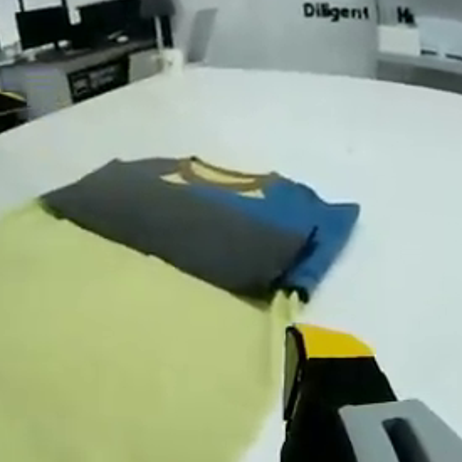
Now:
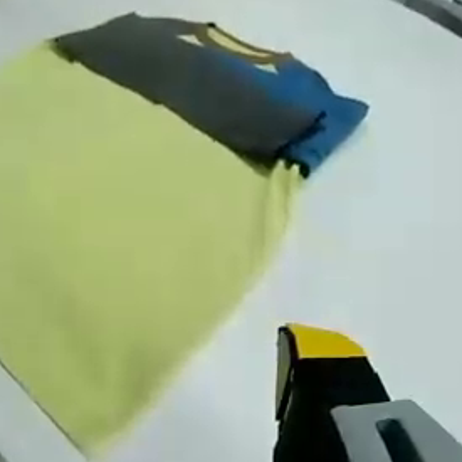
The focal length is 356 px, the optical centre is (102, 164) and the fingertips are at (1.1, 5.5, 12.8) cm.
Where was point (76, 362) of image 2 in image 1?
out of view
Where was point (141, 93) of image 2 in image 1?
[131, 245]
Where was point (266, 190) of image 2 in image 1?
[267, 325]
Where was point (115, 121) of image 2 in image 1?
[106, 281]
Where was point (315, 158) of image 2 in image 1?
[312, 280]
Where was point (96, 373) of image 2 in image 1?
out of view
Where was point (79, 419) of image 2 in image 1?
out of view
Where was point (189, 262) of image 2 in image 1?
[194, 413]
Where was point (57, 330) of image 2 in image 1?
out of view
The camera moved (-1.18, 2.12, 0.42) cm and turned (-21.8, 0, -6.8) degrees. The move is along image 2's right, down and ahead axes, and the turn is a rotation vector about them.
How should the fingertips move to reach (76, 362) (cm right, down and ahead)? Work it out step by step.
Same point in image 1: out of view, so can't triangulate
Depth ≈ 17.2 cm
Right of the camera ≈ -1.4 cm
Down from the camera ≈ 10.8 cm
From the fingertips = (right, down, depth) - fingertips = (-1.4, 10.8, 17.2) - (1.1, 5.5, 12.8) = (-2.5, 5.3, 4.4) cm
Between the fingers? no
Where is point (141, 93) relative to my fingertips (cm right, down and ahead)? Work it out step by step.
Same point in image 1: (131, 245)
Lens distortion: too large to triangulate
Depth ≈ 34.4 cm
Right of the camera ≈ 3.9 cm
Down from the camera ≈ -7.0 cm
From the fingertips = (right, down, depth) - fingertips = (3.9, -7.0, 34.4) - (1.1, 5.5, 12.8) = (2.8, -12.5, 21.6) cm
Between the fingers? no
